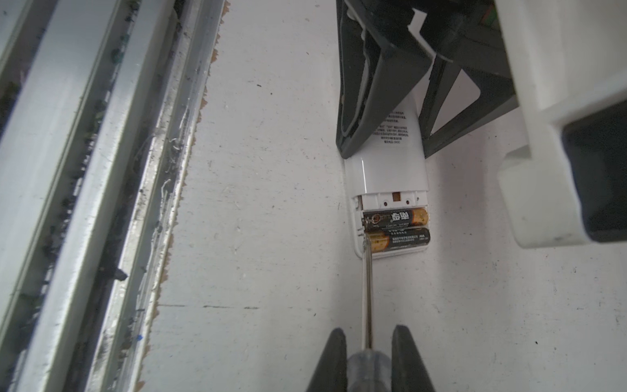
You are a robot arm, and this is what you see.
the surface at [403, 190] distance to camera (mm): 158
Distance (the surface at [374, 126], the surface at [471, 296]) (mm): 129
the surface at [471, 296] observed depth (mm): 170
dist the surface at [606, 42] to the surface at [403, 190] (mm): 109
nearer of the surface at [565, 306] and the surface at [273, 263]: surface at [273, 263]
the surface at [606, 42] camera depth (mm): 55
